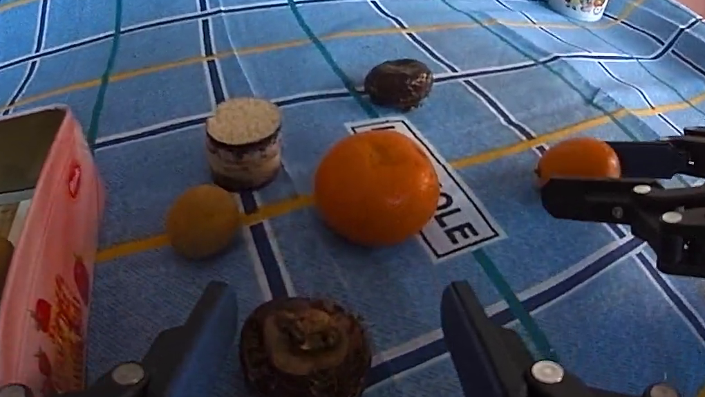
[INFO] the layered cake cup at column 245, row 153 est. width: 1.3 inches
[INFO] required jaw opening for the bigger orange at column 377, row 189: 1.8 inches
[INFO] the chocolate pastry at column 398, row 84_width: 1.4 inches
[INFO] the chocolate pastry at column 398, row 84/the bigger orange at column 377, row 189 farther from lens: the chocolate pastry
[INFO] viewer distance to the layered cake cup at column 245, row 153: 6.7 inches
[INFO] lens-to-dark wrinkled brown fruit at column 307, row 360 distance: 4.2 inches
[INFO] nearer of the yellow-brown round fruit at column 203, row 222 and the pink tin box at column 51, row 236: the pink tin box
